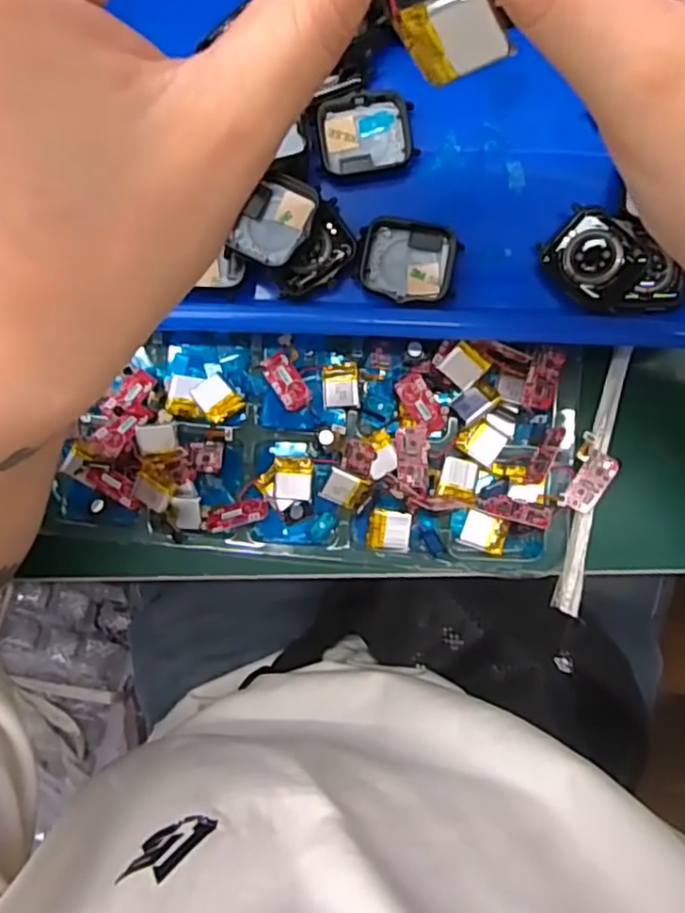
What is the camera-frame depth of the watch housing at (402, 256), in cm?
30.9
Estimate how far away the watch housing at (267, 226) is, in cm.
30.4
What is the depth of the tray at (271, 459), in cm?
31.9
